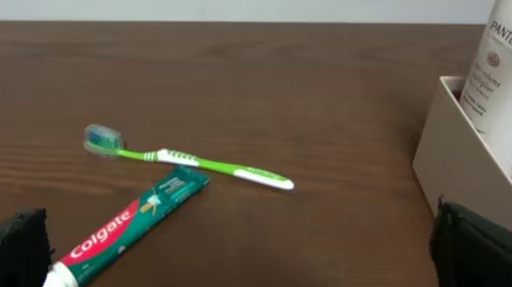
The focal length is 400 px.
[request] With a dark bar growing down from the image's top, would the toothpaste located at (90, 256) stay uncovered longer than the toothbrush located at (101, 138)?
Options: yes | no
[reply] yes
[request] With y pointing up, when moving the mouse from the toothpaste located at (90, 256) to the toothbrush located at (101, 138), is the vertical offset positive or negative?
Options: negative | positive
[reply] positive
